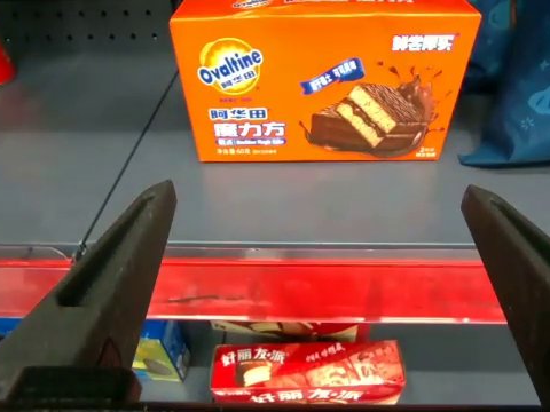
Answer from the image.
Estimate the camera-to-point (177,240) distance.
About 22.9 cm
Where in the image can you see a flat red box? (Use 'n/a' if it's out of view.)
(309,372)
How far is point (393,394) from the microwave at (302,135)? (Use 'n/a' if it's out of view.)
n/a
